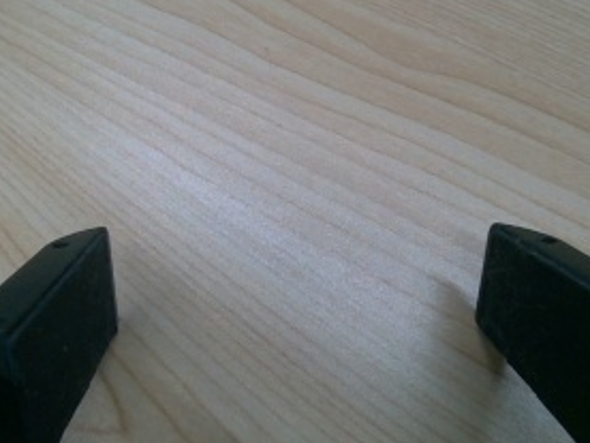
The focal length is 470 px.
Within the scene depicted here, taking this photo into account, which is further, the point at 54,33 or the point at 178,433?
the point at 54,33

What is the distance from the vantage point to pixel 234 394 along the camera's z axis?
0.097m

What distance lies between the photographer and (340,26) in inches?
5.93

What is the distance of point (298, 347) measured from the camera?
103 mm

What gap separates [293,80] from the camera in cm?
13.8

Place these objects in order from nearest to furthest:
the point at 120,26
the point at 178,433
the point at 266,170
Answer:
1. the point at 178,433
2. the point at 266,170
3. the point at 120,26

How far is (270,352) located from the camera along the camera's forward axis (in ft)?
0.334

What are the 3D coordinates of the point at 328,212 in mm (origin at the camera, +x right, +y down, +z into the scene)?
(8, -2, 119)

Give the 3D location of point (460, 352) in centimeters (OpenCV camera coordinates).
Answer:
(3.7, 2.9, 10.6)

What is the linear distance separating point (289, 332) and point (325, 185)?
0.040 metres

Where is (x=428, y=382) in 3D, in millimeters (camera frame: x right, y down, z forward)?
(28, 34, 102)

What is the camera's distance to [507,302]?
0.085 m

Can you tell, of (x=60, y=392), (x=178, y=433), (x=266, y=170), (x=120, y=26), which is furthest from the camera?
(x=120, y=26)

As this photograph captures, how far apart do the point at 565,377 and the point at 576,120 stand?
9.5cm

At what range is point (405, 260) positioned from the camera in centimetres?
11.6

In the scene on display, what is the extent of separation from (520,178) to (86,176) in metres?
0.116

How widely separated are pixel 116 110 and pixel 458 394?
0.369 feet

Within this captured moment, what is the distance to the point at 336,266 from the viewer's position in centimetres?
11.3

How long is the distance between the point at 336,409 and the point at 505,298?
40mm

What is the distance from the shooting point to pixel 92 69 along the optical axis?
0.440 feet

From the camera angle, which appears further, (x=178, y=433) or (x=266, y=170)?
(x=266, y=170)

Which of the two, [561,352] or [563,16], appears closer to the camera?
[561,352]

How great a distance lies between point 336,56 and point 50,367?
118 mm
